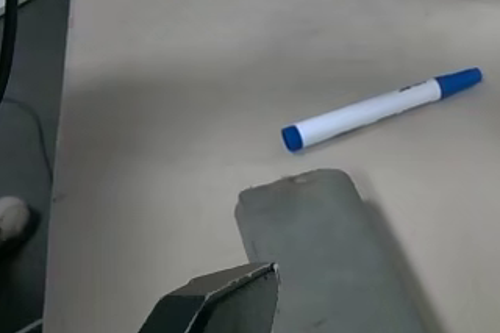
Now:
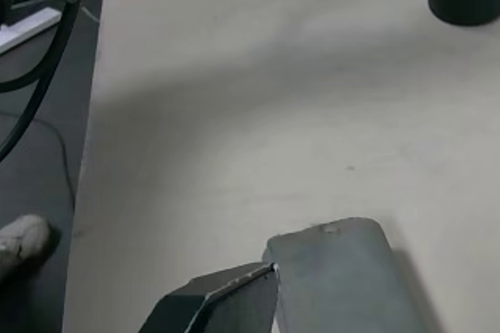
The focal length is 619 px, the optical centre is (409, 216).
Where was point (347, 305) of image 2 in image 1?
[322, 252]
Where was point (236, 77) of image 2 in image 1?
[209, 41]
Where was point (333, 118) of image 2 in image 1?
[306, 78]
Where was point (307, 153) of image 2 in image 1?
[280, 113]
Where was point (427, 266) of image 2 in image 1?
[399, 216]
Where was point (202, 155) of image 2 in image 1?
[177, 117]
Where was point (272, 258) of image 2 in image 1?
[248, 211]
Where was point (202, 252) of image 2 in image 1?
[180, 209]
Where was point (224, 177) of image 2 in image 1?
[199, 138]
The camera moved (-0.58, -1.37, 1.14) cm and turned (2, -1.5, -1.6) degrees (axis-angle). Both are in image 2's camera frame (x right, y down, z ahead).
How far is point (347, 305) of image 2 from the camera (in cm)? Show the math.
Same point in image 1: (322, 252)
Lens distortion: small
Corrected for the turn = (322, 252) rotated by (-2, 1.5, 1.6) degrees = (337, 271)
Disparity in y = 271 - 305 = -34 px
Pixels from centre = 271 - 216 = 55 px
Depth = (focal length · move down - pixels from centre · move ahead) / disparity = (619 · (-1.37) - 55 · 1.14) / (-34) = (-848.03 - 62.7) / (-34) = -910.73 / (-34) = 26.8 cm
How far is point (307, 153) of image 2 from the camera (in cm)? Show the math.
Same point in image 1: (280, 113)
Lens distortion: small
Corrected for the turn = (280, 113) rotated by (-2, 1.5, 1.6) degrees = (300, 132)
Disparity in y = 132 - 153 = -21 px
Pixels from centre = 132 - 216 = -84 px
Depth = (focal length · move down - pixels from centre · move ahead) / disparity = (619 · (-1.37) - (-84) · 1.14) / (-21) = (-848.03 - (-95.76)) / (-21) = -752.27 / (-21) = 35.8 cm
